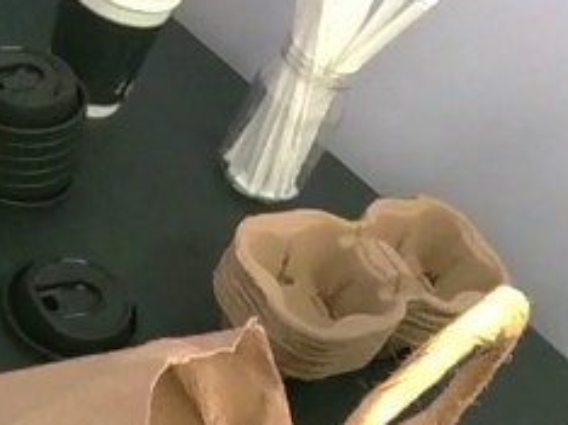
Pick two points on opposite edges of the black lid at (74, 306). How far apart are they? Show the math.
Actual size ≈ 7.7 cm
Edge pixels: (6, 314), (129, 301)
Size in the image = √((129 − 6)² + (314 − 301)²) = 124 px
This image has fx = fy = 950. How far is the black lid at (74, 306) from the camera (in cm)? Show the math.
Depth = focal length × actual size / size in the image = 950 × 7.7 / 124 = 59.0 cm
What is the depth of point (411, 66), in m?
0.83
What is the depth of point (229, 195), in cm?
74.9
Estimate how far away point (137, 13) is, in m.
0.66
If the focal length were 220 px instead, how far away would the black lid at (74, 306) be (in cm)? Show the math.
Depth = focal length × actual size / size in the image = 220 × 7.7 / 124 = 13.7 cm
